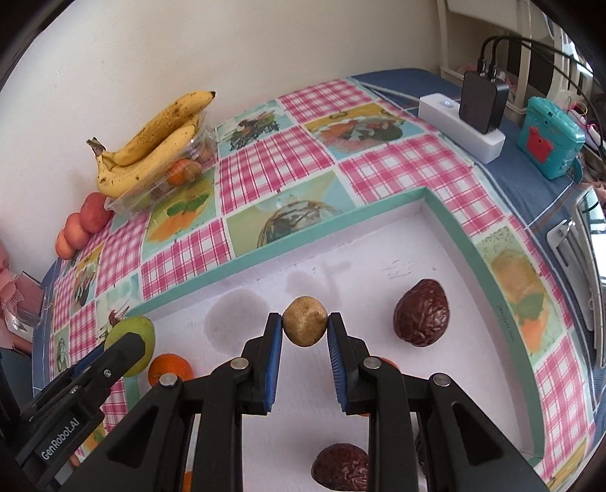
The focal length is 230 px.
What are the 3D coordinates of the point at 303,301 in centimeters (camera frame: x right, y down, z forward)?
(0.1, 2.1, 12.0)

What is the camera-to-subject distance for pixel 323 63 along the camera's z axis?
30.6 centimetres

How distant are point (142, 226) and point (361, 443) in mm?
345

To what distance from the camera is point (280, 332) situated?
4.28 inches

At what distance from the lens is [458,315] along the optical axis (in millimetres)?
131

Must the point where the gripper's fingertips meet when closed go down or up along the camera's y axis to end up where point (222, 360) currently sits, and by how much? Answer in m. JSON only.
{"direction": "down", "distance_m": 0.040}

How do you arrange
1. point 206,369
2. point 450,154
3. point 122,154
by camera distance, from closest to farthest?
point 206,369 → point 450,154 → point 122,154

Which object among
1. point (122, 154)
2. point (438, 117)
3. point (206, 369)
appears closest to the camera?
point (206, 369)

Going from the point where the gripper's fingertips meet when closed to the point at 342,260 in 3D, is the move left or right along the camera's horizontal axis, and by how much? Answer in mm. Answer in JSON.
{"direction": "right", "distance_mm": 29}

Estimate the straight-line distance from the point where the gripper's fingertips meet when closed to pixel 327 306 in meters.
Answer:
0.035

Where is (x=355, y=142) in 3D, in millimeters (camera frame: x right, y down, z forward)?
(57, -125, 220)

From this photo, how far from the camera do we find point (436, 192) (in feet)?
0.575

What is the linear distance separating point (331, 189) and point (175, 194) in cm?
21.4

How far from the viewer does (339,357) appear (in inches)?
3.37

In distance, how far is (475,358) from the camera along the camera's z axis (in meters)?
0.113

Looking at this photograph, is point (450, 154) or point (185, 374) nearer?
point (185, 374)

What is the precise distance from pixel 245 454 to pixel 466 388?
0.523 feet

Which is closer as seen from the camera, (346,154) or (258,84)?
(346,154)

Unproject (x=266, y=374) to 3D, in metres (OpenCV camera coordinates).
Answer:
(-0.013, 0.041, 0.075)

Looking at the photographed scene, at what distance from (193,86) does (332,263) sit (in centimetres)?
37.6

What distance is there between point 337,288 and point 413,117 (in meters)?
0.243

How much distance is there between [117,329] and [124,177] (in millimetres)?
215

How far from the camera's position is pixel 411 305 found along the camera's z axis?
0.118 meters

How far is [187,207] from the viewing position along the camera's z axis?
248 millimetres

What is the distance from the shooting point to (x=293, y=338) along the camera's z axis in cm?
11.6

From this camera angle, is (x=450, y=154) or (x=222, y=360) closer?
(x=222, y=360)

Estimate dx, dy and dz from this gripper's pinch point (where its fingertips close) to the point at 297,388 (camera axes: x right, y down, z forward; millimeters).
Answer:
(-4, 49, 9)
